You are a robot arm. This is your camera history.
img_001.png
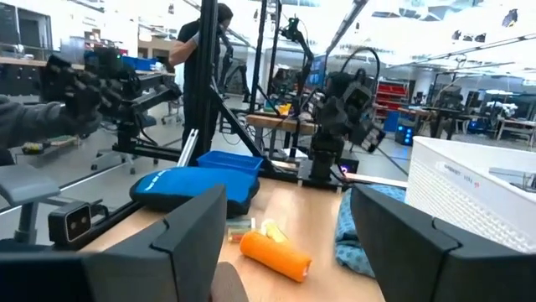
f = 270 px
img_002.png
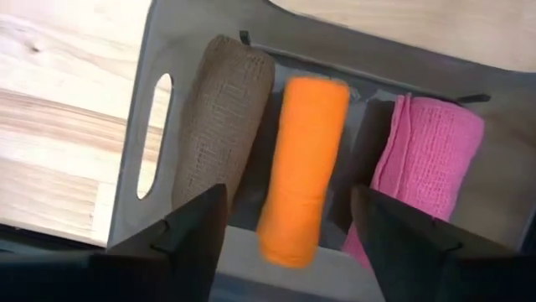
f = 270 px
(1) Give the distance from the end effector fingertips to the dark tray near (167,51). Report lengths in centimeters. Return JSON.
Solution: {"estimate_cm": 12.8}
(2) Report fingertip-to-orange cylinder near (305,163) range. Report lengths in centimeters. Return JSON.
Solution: {"estimate_cm": 1.4}
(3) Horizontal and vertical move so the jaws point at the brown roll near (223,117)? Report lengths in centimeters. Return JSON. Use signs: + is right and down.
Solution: {"right_cm": -3.2, "down_cm": -2.3}
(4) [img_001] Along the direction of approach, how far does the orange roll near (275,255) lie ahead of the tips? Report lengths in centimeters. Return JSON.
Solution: {"estimate_cm": 21.3}
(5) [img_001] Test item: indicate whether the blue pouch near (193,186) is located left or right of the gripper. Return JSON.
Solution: {"estimate": "left"}
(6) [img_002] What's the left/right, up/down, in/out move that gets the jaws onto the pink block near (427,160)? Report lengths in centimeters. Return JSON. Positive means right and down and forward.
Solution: {"right_cm": 7.1, "down_cm": -0.2, "forward_cm": 3.0}
